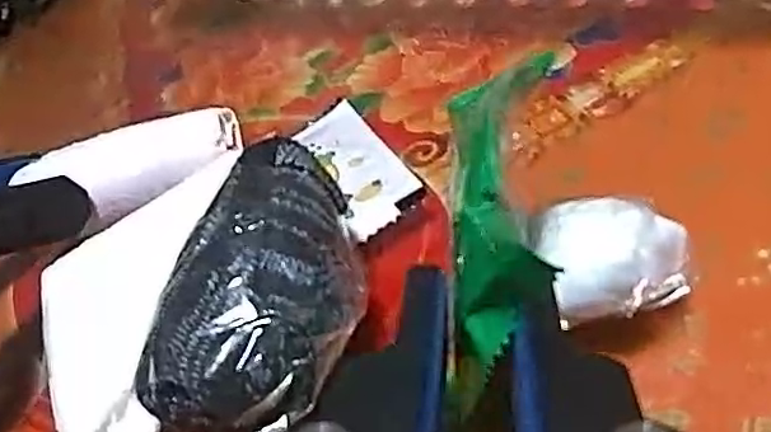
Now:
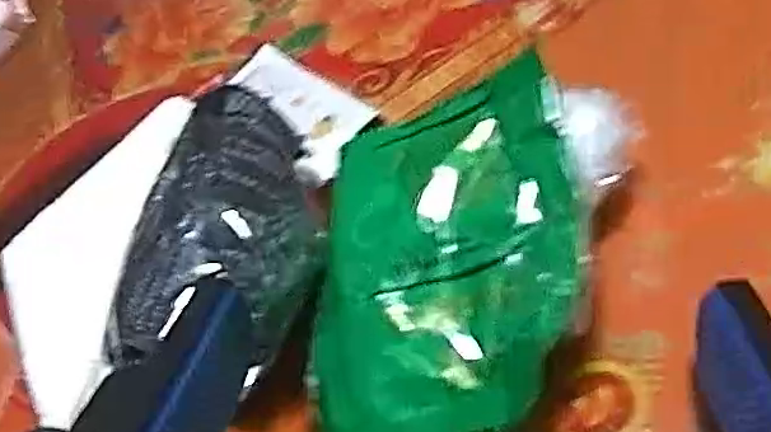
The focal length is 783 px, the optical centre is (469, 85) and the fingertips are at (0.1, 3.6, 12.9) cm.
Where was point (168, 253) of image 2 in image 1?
[215, 295]
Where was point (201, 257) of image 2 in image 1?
[249, 301]
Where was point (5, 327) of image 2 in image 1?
[36, 353]
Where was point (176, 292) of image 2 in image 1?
[226, 333]
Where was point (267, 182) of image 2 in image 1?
[315, 234]
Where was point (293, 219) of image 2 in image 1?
[338, 271]
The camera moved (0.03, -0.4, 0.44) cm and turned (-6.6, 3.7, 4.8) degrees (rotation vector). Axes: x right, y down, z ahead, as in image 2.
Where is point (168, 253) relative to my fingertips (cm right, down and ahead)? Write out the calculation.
Same point in image 1: (215, 295)
Lens distortion: too large to triangulate
Estimated depth: about 14.3 cm
Right of the camera: about -5.9 cm
Down from the camera: about 3.3 cm
Offset = (right, down, depth) - fingertips = (-5.9, 3.3, 14.3) - (0.1, 3.6, 12.9) = (-6.0, -0.3, 1.4) cm
Would closing now pinch that exact spot? no
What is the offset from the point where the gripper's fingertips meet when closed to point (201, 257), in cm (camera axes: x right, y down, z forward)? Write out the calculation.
Same point in image 1: (249, 301)
Lens distortion: too large to triangulate
Estimated depth: about 14.3 cm
Right of the camera: about -5.2 cm
Down from the camera: about 3.3 cm
Offset = (right, down, depth) - fingertips = (-5.2, 3.3, 14.3) - (0.1, 3.6, 12.9) = (-5.3, -0.3, 1.4) cm
Would closing now pinch that exact spot? no
